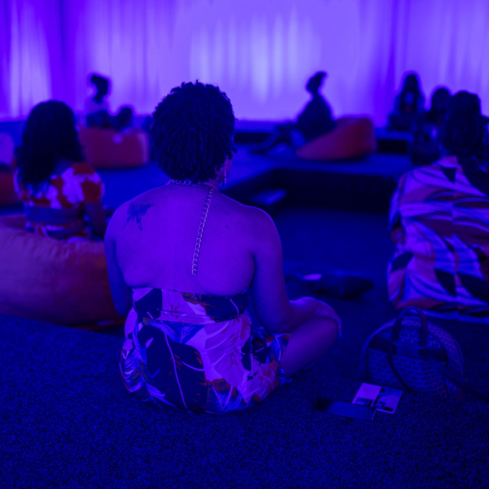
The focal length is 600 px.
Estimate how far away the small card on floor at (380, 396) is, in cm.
165.5
